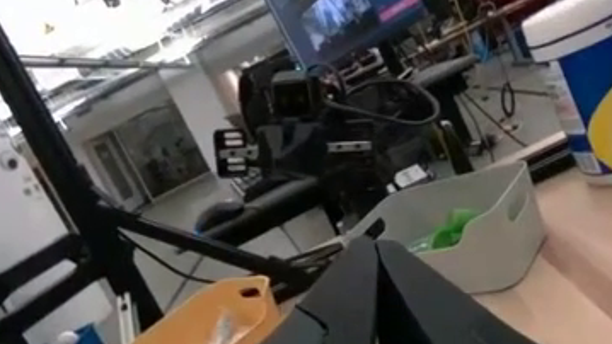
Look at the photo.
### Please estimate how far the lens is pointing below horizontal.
9°

